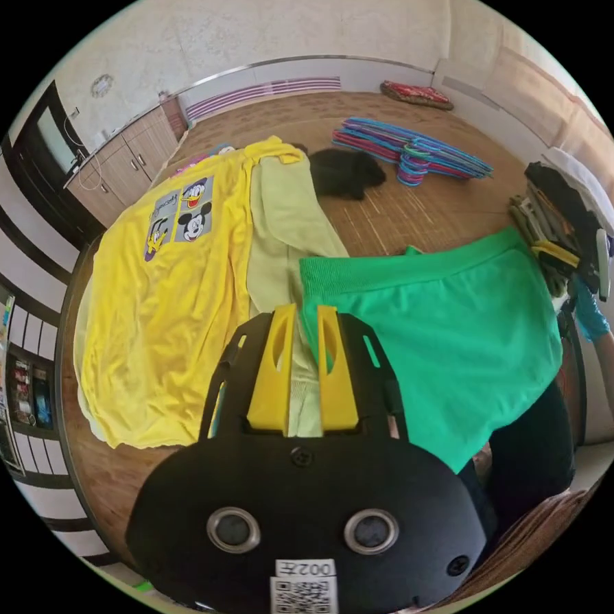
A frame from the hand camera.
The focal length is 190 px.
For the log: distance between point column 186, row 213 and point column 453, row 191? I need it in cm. 70.6 cm
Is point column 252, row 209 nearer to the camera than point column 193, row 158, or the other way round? point column 252, row 209
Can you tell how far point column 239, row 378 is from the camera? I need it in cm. 7.5 cm
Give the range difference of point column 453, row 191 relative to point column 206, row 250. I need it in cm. 8.5 cm
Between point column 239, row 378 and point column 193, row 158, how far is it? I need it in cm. 104.6 cm
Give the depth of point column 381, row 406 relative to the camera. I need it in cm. 6.4 cm
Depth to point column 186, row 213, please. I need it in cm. 35.9 cm
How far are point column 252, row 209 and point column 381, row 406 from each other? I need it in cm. 35.3 cm
